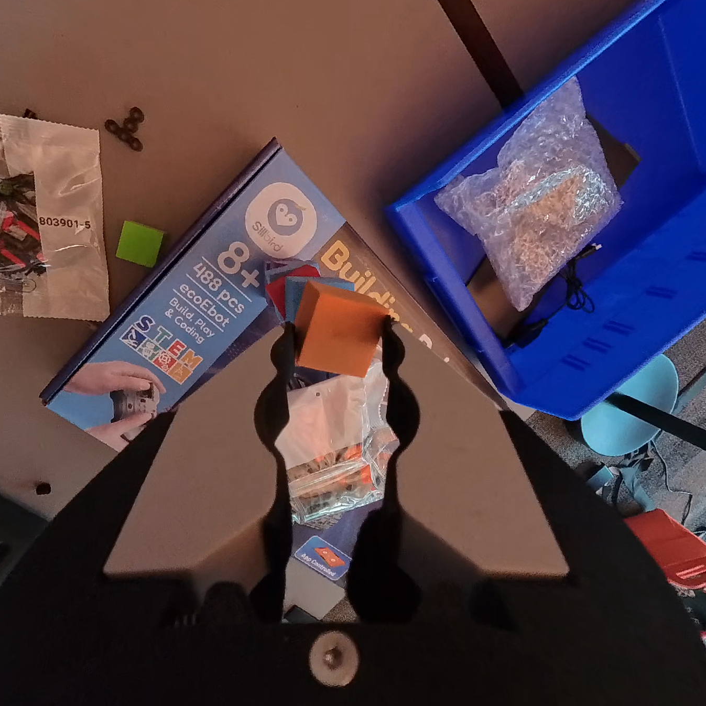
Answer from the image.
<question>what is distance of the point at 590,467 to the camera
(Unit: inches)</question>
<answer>It's roughly 60.2 in from the lens.</answer>
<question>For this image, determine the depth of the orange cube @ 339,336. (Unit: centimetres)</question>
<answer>Its depth is about 14.2 cm.</answer>
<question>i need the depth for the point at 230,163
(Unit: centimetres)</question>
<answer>Approximately 30.5 cm.</answer>
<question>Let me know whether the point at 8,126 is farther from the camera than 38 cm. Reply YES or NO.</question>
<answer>NO</answer>
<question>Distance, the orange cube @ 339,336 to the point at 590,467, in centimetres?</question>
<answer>About 168.2 cm apart.</answer>
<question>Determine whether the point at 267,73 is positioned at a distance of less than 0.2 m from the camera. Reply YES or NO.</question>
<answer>NO</answer>
